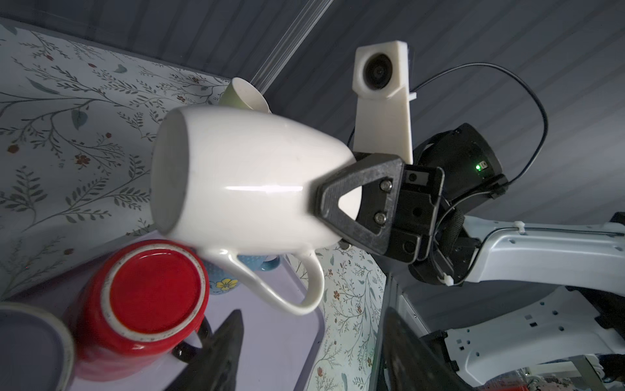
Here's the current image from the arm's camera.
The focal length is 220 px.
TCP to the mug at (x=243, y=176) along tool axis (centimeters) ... 2.1
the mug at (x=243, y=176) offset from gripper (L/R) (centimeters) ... left 2.7
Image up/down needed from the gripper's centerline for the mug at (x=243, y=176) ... up
